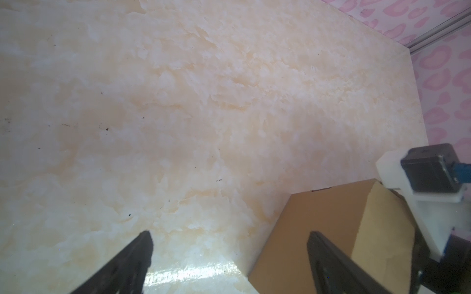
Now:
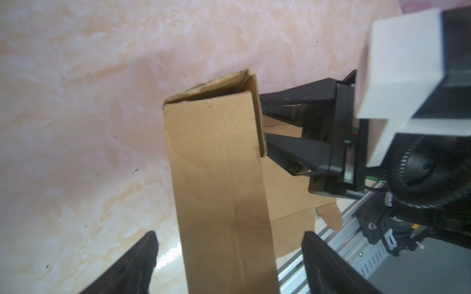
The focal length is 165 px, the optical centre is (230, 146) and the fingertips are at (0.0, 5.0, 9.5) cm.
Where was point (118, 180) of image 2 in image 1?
[205, 179]
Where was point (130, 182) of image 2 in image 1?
[212, 186]
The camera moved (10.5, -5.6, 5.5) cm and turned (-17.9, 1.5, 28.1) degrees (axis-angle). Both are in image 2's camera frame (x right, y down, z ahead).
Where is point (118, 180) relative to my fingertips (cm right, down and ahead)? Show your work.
Same point in image 1: (205, 179)
Lens distortion: small
Corrected for the turn = (205, 179) rotated by (17.9, -1.5, -28.1) degrees = (207, 138)
Disparity in x = 207 − 118 = 89 px
Pixels from centre = 207 − 230 = -23 px
Depth = (focal length × move right − pixels from centre × move ahead) ÷ disparity = (165 × 10.5 − (-23) × 5.5) ÷ 89 = (1732.5 − (-126.5)) ÷ 89 = 1859 ÷ 89 = 20.9 cm
Right of the camera ≈ -14.2 cm
Down from the camera ≈ 4.0 cm
Offset = (right, down, depth) − fingertips = (-14.2, 4.0, 20.9) − (0.0, 5.0, 9.5) = (-14.2, -1.0, 11.4) cm
Is that point where the fingertips would close? no
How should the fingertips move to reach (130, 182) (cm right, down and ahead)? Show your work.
Same point in image 1: (212, 186)
Lens distortion: small
Corrected for the turn = (212, 186) rotated by (17.9, -1.5, -28.1) degrees = (217, 140)
Disparity in x = 217 − 130 = 87 px
Pixels from centre = 217 − 230 = -13 px
Depth = (focal length × move right − pixels from centre × move ahead) ÷ disparity = (165 × 10.5 − (-13) × 5.5) ÷ 87 = (1732.5 − (-71.5)) ÷ 87 = 1804 ÷ 87 = 20.7 cm
Right of the camera ≈ -12.5 cm
Down from the camera ≈ 4.3 cm
Offset = (right, down, depth) − fingertips = (-12.5, 4.3, 20.7) − (0.0, 5.0, 9.5) = (-12.5, -0.7, 11.2) cm
Is that point where the fingertips would close? no
